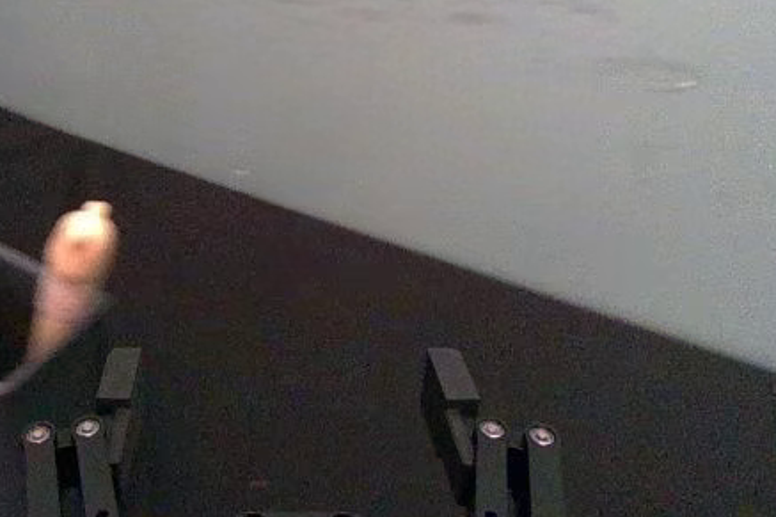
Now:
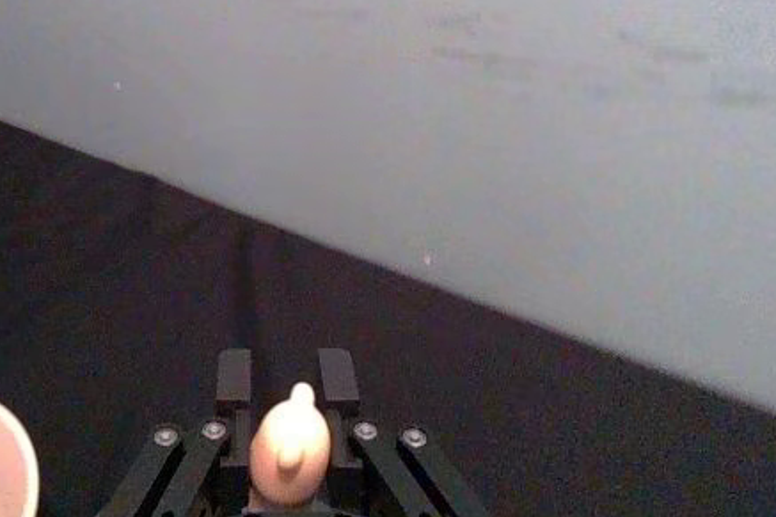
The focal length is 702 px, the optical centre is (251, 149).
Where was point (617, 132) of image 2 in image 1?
[384, 50]
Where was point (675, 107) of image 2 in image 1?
[426, 28]
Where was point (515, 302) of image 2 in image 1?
[311, 205]
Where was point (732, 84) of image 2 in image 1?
[464, 8]
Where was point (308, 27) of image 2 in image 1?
out of view
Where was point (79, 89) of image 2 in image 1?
out of view
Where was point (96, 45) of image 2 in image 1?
out of view
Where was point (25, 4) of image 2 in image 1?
out of view
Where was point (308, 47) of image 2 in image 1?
out of view
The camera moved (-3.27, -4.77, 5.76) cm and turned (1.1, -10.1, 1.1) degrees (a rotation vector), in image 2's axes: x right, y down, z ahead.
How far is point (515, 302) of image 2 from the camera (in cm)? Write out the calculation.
In image 1: (311, 205)
Lens distortion: small
With the camera's turn undone = (311, 205) rotated by (-1.1, 10.1, -1.1) degrees = (440, 218)
Parallax in y = 218 − 302 = -84 px
Pixels from centre = 218 − 149 = 69 px
Depth = (focal length × move down − pixels from centre × move ahead) / parallax = (702 × (-4.77) − 69 × 5.76) / (-84) = (-3348.54 − 397.44) / (-84) = -3745.98 / (-84) = 44.6 cm
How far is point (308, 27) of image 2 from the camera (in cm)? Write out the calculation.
In image 1: out of view, so can't triangulate
Estimated depth ≈ 46.0 cm
